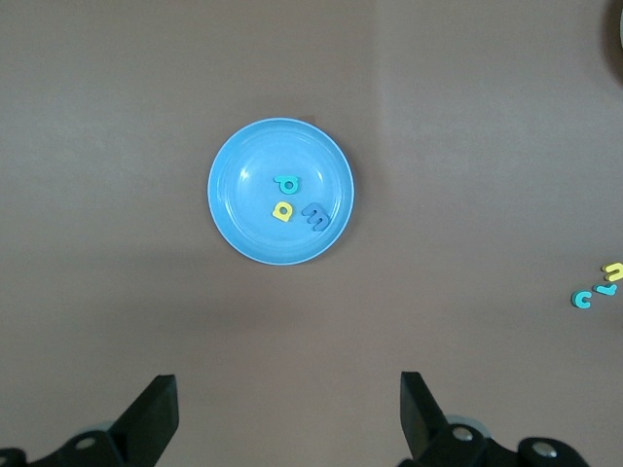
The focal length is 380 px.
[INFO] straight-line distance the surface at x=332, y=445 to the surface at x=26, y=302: 516 mm
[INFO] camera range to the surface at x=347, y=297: 547 mm
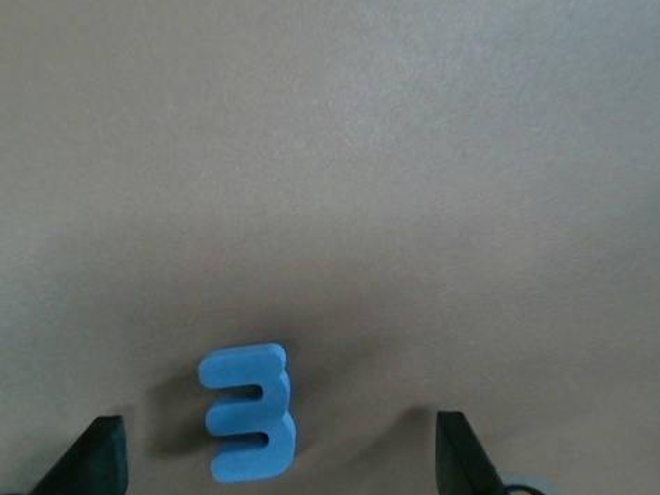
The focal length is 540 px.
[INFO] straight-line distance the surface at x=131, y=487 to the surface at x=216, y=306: 60 mm
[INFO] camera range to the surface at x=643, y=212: 162 mm
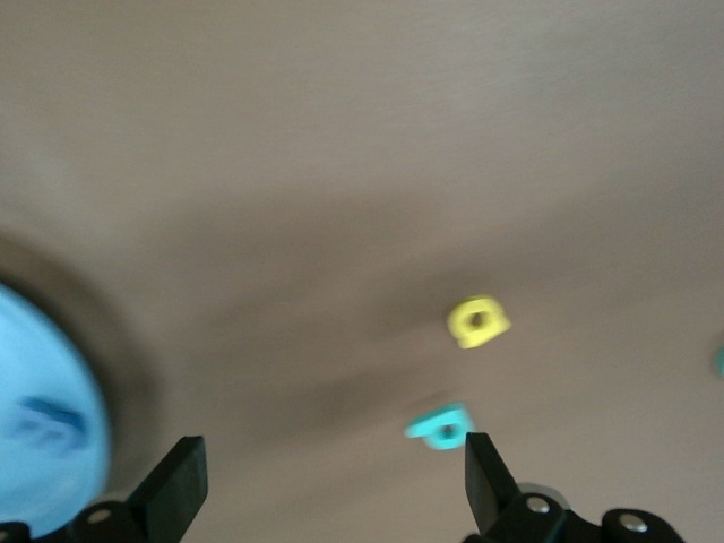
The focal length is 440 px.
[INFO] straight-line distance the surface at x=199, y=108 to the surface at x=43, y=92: 71 mm
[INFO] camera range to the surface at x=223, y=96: 205 mm
